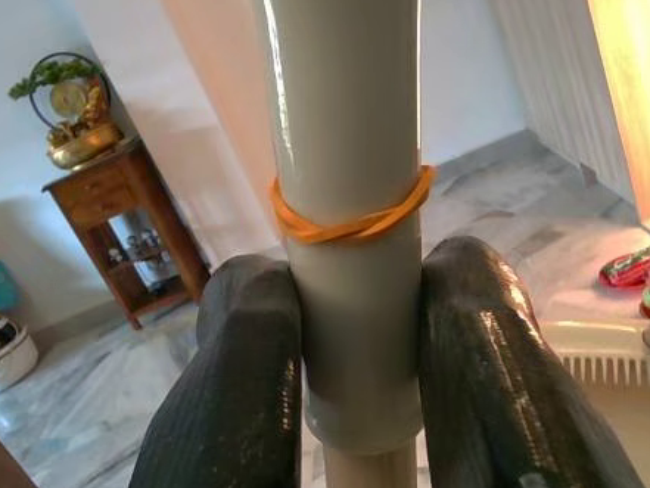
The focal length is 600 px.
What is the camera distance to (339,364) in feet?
0.302

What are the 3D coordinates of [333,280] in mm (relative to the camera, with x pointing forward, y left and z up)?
(83, -1, -5)

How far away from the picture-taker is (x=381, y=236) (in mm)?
79

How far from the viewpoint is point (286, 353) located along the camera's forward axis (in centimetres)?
7.4

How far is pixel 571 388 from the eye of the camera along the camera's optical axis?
63 millimetres

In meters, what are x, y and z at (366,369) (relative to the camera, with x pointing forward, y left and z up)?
(0.092, -0.006, -0.019)

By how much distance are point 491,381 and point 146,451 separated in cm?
3.7

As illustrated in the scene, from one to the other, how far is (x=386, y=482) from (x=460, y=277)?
47 millimetres

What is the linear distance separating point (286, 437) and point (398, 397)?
36 millimetres

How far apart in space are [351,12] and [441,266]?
0.131 ft

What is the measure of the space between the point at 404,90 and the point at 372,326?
0.111 ft

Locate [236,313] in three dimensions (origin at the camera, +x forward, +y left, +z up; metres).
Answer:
(0.078, 0.012, -0.009)

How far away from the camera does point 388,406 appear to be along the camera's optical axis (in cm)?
9.6

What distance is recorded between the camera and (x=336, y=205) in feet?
0.256

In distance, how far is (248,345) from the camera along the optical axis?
2.81 inches

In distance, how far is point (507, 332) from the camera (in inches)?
2.75

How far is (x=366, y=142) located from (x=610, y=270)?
4.680 feet

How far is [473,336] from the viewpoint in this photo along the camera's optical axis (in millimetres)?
70
